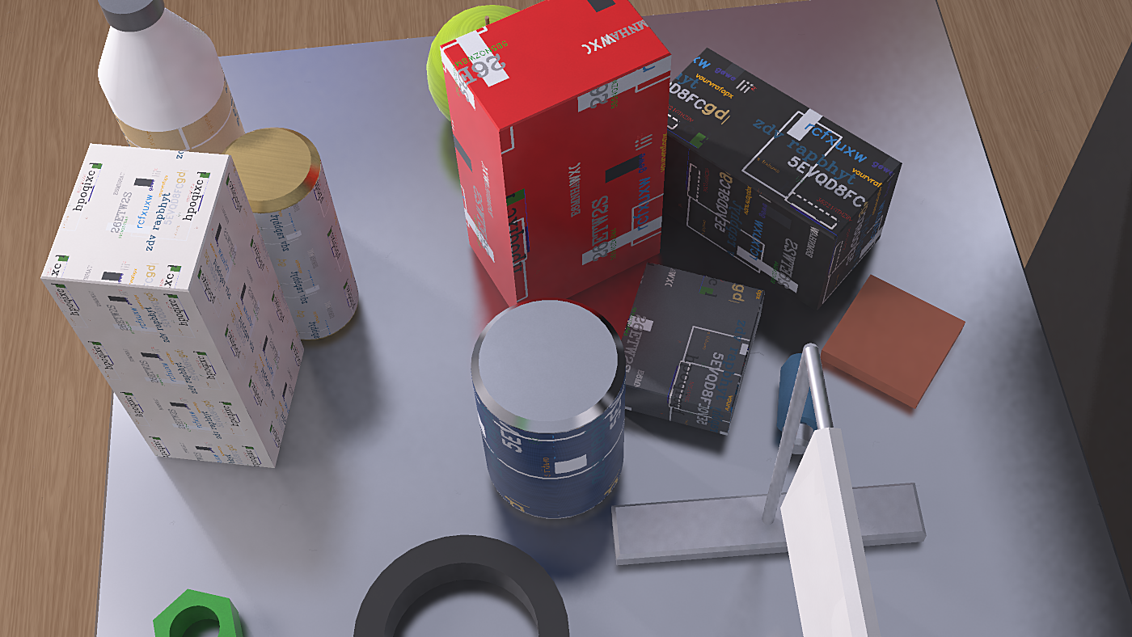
What's the distance to the box located at (560, 143) from the camera position? Answer: 68.4 cm from the camera.
how far is it the box located at (560, 143) to the tile located at (892, 340) Answer: Around 22.9 cm.
Along the viewing direction, how far away is the tile located at (892, 340)? Answer: Somewhere near 77.8 cm.
I want to know how far point (76, 267) is from the camera. Answer: 61.0 cm or so.
Find the real distance, not the image one, between point (63, 338) and point (706, 279). Answer: Somewhere around 113.3 cm.
